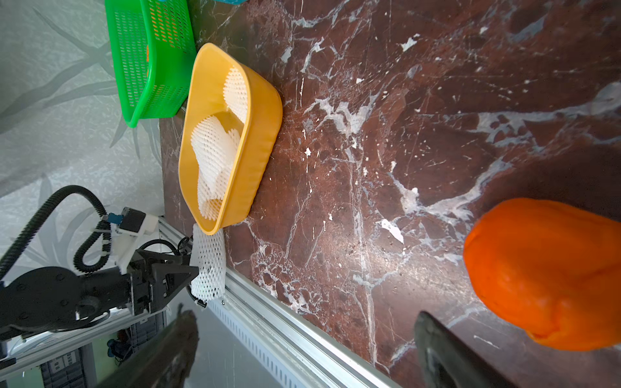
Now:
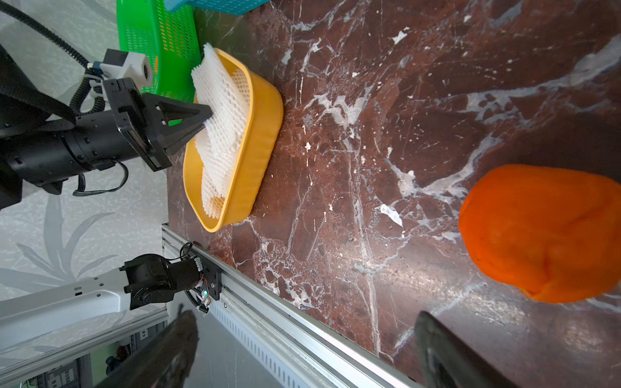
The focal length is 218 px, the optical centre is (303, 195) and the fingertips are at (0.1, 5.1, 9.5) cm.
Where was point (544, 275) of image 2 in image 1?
[552, 324]
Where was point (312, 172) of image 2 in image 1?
[312, 179]
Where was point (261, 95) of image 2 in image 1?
[259, 98]
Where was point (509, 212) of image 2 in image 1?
[520, 258]
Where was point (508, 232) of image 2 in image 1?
[517, 278]
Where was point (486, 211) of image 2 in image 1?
[494, 251]
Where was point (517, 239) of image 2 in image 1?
[525, 286]
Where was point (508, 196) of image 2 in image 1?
[520, 239]
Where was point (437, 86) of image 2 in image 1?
[447, 101]
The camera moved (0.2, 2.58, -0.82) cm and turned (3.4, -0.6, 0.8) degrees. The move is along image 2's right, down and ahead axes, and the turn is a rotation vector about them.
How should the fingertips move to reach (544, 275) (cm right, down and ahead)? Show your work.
In image 1: (552, 324)
Lens distortion: small
Corrected for the turn = (552, 324) rotated by (-3.4, 0.6, -0.8) degrees = (569, 340)
Disparity in y = 340 - 275 = 65 px
Pixels from centre = 340 - 195 = 145 px
Depth = (focal length · move down - pixels from centre · move ahead) / disparity = (218 · 2.58 - 145 · (-0.82)) / 65 = (562.44 - (-118.9)) / 65 = 681.34 / 65 = 10.5 cm
Right of the camera ≈ 11.6 cm
Down from the camera ≈ 3.6 cm
Offset = (right, down, depth) - fingertips = (11.6, 3.6, 10.5) - (0.1, 5.1, 9.5) = (11.5, -1.5, 1.0) cm
Between the fingers? no
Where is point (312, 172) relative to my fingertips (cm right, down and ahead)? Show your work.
In image 1: (312, 179)
Lens distortion: small
Corrected for the turn = (312, 179) rotated by (-3.4, 0.6, -0.8) degrees = (314, 192)
Disparity in y = 192 - 172 = 20 px
Pixels from centre = 192 - 195 = -3 px
Depth = (focal length · move down - pixels from centre · move ahead) / disparity = (218 · 2.58 - (-3) · (-0.82)) / 20 = (562.44 - 2.46) / 20 = 559.98 / 20 = 28.0 cm
Right of the camera ≈ 1.2 cm
Down from the camera ≈ -2.7 cm
Offset = (right, down, depth) - fingertips = (1.2, -2.7, 28.0) - (0.1, 5.1, 9.5) = (1.1, -7.8, 18.5) cm
Between the fingers? no
